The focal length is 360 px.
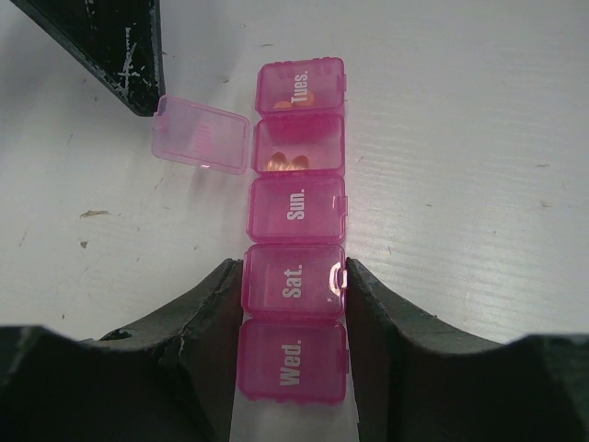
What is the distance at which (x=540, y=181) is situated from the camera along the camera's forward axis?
153 millimetres

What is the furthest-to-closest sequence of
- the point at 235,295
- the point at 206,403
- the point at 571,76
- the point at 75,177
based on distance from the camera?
the point at 75,177, the point at 571,76, the point at 235,295, the point at 206,403

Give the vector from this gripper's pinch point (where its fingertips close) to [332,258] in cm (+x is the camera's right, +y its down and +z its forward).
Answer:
(1.4, -0.6, -1.5)

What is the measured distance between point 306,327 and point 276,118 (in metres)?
0.088

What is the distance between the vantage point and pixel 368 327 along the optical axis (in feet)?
0.321

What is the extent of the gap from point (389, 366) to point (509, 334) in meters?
0.090

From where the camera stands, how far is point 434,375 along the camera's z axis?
0.051m

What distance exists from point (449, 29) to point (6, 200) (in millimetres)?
251

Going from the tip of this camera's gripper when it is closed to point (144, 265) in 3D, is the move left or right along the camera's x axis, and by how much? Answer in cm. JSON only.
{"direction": "left", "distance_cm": 7.2}

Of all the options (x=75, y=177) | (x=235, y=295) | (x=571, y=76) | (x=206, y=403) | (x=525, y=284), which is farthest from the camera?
(x=75, y=177)

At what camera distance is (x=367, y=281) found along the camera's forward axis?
4.52 inches

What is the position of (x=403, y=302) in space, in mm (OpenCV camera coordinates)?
(29, 21, 97)

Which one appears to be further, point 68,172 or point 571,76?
point 68,172

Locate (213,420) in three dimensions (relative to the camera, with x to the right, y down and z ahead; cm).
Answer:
(-2.1, 5.1, 9.3)

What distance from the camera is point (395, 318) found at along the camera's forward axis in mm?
85

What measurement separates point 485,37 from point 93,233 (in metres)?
0.219

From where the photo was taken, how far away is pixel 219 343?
9.9cm

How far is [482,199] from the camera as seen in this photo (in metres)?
0.155

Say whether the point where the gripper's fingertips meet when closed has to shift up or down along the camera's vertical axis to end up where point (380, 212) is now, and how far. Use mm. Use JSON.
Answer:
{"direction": "up", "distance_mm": 24}

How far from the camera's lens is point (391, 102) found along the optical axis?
0.572ft

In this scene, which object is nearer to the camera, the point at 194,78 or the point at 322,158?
the point at 322,158

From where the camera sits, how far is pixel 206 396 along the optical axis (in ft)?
0.284

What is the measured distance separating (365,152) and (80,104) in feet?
0.541

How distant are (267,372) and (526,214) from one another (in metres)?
0.123

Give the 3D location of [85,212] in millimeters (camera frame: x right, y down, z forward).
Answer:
(-108, -6, 185)

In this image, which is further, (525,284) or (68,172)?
(68,172)

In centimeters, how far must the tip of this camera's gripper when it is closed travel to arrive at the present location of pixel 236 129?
6.9
